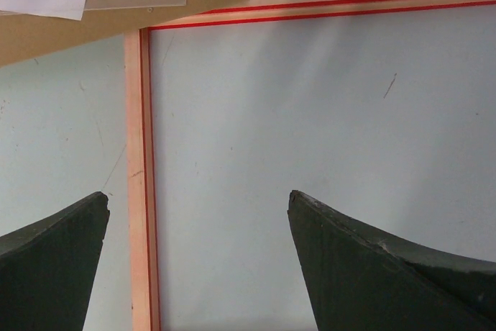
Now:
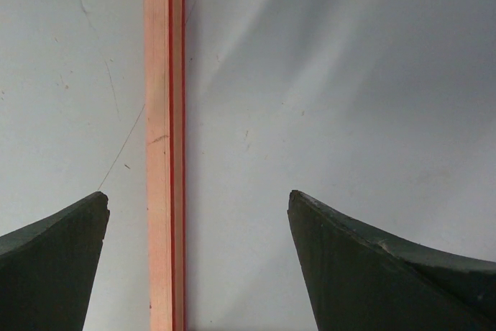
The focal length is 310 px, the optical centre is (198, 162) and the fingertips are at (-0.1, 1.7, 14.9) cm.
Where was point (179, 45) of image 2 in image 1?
[148, 110]
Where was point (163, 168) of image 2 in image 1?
[140, 194]
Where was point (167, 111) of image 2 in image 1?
[142, 154]
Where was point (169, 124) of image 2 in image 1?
[143, 162]
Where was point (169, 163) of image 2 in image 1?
[144, 190]
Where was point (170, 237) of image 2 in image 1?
[146, 247]
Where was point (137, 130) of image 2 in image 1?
[119, 168]
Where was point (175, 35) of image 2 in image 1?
[146, 105]
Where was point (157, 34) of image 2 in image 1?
[134, 106]
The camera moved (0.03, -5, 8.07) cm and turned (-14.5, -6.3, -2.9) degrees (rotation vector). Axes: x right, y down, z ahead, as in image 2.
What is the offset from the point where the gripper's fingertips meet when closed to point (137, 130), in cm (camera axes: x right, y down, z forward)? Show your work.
Same point in image 1: (119, 168)
Lens distortion: small
With the camera's turn undone = (119, 168) rotated by (14.5, 6.3, 2.9) degrees = (155, 86)
Parallax in y = 86 - 130 = -44 px
Pixels from centre = 86 - 162 = -76 px
Depth = (focal length * move down - pixels from centre * move ahead) / parallax = (310 * (-5) - (-76) * 8.07) / (-44) = (-1550 - (-613.32)) / (-44) = -936.68 / (-44) = 21.3 cm
Right of the camera = (x - centre x) * depth / focal length = (137 - 198) * 21.3 / 310 = -4.2 cm
Down from the camera = (y - centre y) * depth / focal length = (130 - 162) * 21.3 / 310 = -2.2 cm
Offset = (right, down, depth) - fingertips = (-4.2, -2.2, 21.3) - (-0.1, 1.7, 14.9) = (-4.1, -3.9, 6.4) cm
Between the fingers? no
